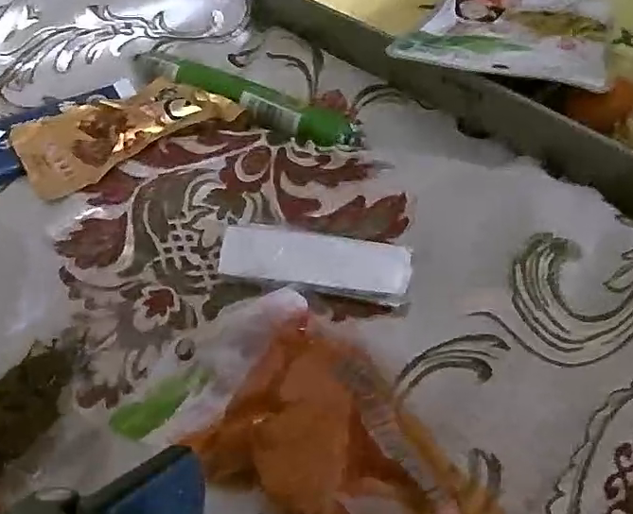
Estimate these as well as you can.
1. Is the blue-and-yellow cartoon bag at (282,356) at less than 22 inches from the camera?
Blue-and-yellow cartoon bag not found.
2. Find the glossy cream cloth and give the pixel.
(608,289)
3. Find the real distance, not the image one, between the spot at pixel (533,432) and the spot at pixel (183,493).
About 4.8 inches.
